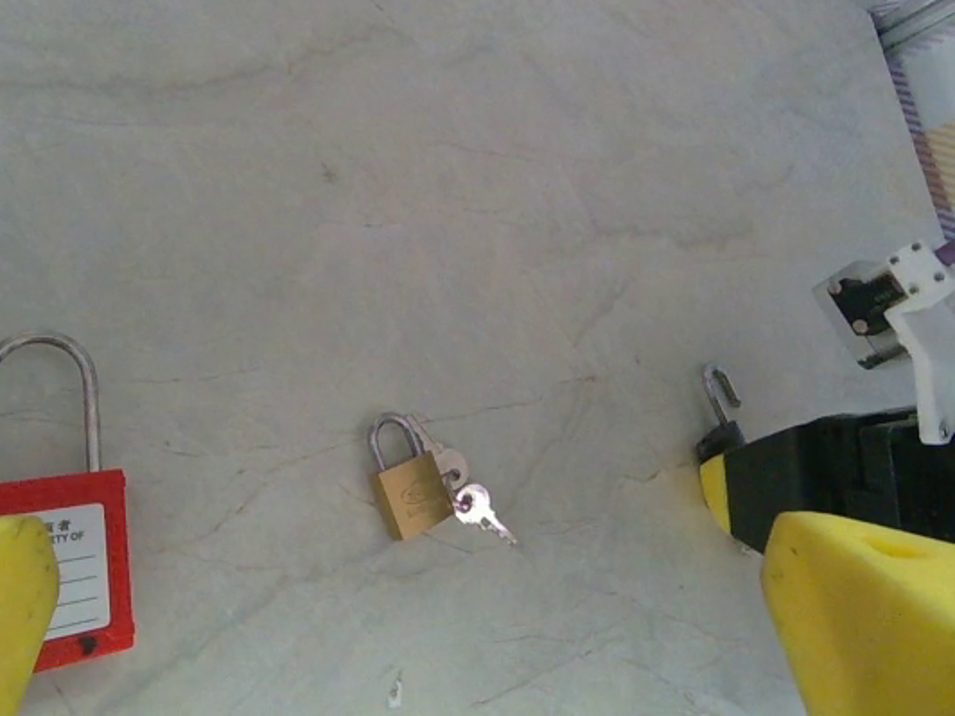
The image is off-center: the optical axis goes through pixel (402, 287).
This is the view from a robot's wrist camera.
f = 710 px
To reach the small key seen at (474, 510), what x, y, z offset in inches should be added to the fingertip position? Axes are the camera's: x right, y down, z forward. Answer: (1.0, 1.9, 6.8)
